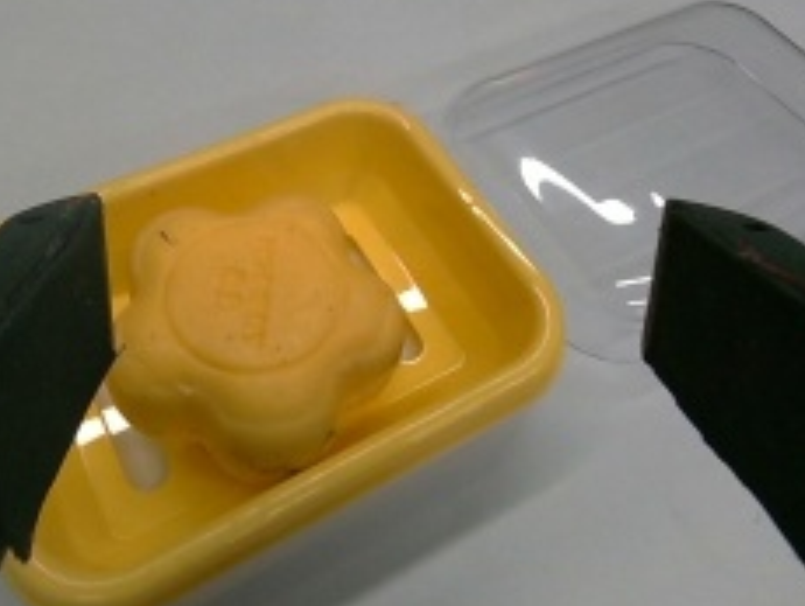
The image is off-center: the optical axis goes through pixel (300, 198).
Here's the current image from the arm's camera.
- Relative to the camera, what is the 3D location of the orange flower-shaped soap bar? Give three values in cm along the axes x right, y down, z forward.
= (-0.8, 2.4, 15.7)
